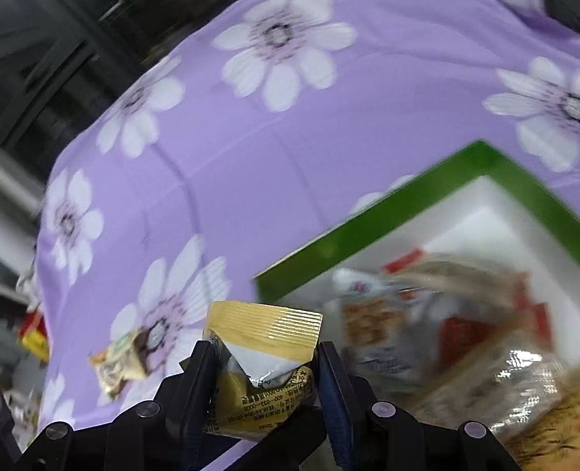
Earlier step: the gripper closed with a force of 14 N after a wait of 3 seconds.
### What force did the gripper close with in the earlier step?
14 N

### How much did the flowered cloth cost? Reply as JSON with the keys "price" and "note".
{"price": null, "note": "The price can't be told from the photo."}

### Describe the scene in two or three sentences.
A black gripper is over a purple cloth printed with white flowers. Next to it is a box with a green rim and white inside, containing several wrapped packets. Another small packet lies on the cloth at the left.

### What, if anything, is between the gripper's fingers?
A shiny gold-coloured packet

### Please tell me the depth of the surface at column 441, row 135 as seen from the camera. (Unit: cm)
31.6 centimeters

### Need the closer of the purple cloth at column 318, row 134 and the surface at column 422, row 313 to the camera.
the surface at column 422, row 313

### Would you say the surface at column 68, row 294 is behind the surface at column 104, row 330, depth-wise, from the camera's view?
yes

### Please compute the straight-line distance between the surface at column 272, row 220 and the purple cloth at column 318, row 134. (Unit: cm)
14.7 centimeters

